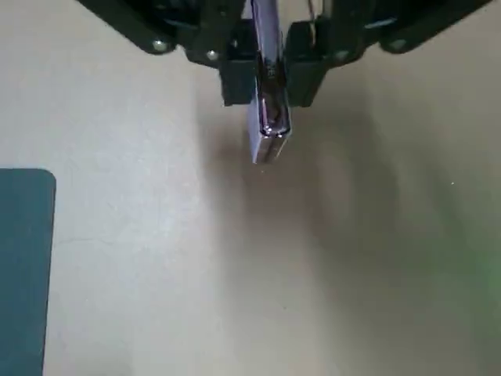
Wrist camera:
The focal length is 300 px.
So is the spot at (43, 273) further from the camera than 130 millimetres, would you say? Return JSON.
{"result": true}
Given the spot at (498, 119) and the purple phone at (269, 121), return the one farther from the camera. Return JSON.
{"result": "spot at (498, 119)"}
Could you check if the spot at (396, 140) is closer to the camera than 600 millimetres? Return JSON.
{"result": true}
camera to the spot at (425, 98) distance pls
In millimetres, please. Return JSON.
{"result_mm": 246}
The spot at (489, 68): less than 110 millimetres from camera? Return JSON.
{"result": false}
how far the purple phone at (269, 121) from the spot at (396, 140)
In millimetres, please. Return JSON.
{"result_mm": 156}
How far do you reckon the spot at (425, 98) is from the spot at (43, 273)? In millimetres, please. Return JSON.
{"result_mm": 316}
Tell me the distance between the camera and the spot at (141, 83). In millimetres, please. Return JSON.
{"result_mm": 225}
